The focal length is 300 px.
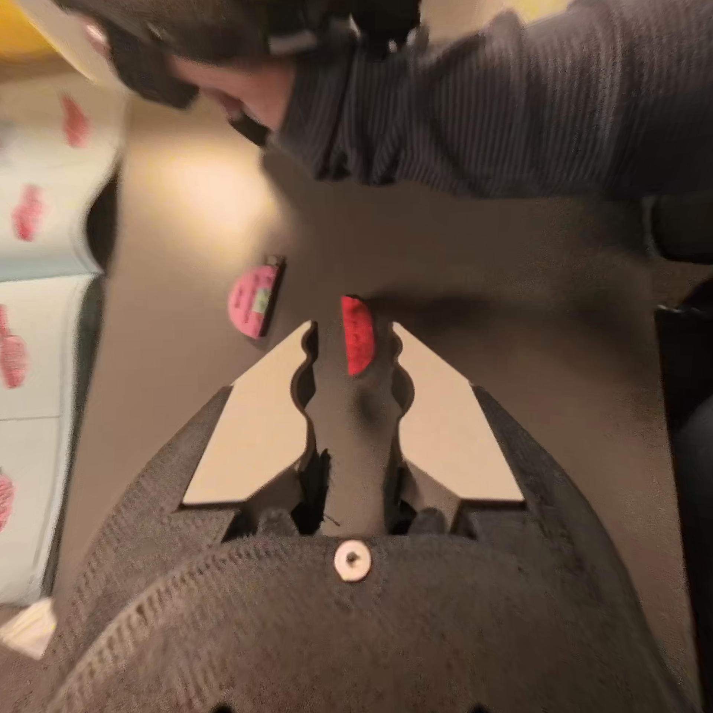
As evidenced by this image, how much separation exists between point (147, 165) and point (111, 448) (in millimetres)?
203

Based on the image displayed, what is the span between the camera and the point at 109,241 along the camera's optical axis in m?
0.21

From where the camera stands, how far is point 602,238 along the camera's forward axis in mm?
176

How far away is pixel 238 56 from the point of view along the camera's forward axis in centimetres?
11.6

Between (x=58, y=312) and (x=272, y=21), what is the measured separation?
0.662ft

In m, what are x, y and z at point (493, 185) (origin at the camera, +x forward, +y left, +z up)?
(0.174, -0.080, 0.100)

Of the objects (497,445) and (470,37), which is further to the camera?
(470,37)

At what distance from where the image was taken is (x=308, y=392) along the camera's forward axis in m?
0.10

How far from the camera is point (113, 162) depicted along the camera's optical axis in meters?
0.22

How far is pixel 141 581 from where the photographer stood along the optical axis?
0.167ft

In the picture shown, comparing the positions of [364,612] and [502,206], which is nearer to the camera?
[364,612]

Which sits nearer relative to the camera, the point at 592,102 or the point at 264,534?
the point at 264,534

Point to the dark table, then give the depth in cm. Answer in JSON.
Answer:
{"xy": [501, 270], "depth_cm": 17.8}

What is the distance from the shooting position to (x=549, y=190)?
17.2 centimetres

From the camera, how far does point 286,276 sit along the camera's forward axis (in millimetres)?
192

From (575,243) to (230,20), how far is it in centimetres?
19.5

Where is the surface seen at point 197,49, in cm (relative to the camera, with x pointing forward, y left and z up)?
(11.0, 5.8, 11.2)

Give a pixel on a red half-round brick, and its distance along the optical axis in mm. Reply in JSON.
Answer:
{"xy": [358, 335], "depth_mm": 175}

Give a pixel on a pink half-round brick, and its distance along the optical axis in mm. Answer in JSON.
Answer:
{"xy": [253, 297], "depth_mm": 185}

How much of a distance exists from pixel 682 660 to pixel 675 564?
0.04 m
